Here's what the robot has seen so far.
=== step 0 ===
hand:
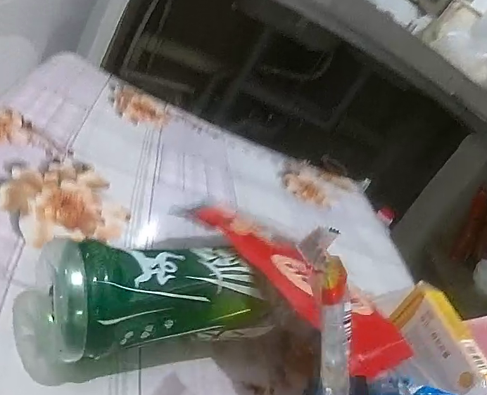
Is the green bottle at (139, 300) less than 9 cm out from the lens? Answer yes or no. No
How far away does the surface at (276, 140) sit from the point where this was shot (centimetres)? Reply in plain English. Somewhere near 149.5 cm.
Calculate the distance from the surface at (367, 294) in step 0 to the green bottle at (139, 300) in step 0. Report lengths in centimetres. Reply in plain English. About 32.4 cm, straight-line.
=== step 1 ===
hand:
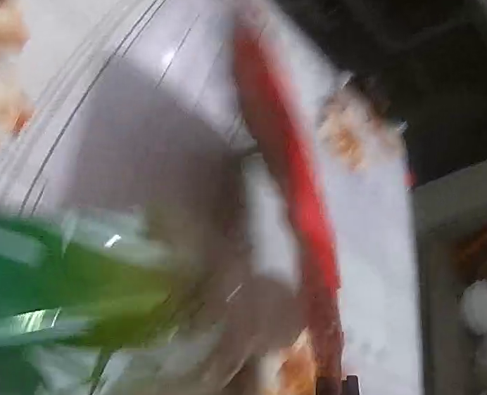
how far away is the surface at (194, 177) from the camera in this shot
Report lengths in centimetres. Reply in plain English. 24.6 cm from the camera.
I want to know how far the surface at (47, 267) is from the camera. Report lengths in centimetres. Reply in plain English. Its depth is about 10.0 cm.
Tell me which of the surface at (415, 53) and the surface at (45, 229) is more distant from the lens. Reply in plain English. The surface at (415, 53) is the more distant one.
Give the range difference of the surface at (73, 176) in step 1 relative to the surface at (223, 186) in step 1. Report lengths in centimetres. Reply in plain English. Just about -7.5 cm.
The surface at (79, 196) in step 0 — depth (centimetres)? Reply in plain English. I'd say 37.0 cm.
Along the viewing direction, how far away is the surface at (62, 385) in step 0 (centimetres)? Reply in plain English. Depth: 22.1 cm.
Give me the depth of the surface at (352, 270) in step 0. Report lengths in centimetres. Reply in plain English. That's 50.1 cm.
